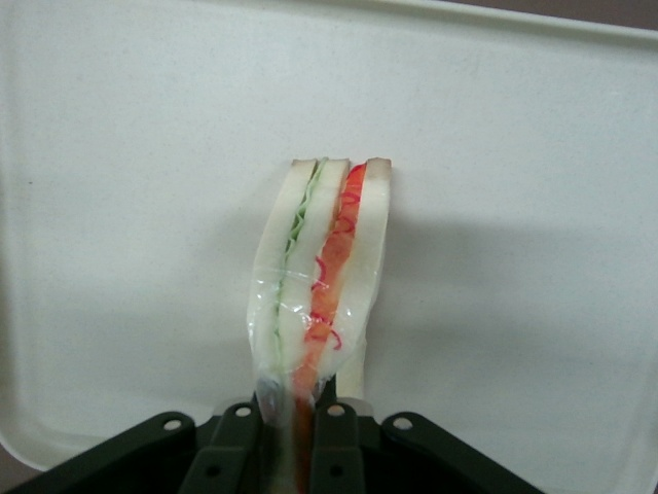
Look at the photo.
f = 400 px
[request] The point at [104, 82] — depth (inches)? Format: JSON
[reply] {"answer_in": 7.4}
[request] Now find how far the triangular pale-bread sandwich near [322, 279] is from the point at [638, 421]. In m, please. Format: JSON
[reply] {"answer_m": 0.219}
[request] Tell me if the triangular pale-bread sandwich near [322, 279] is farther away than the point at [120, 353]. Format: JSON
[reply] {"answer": false}
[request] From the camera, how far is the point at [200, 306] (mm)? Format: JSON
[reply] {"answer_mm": 214}
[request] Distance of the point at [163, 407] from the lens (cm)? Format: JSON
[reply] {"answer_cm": 23.0}
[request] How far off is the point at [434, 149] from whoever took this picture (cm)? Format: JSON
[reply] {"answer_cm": 19.1}
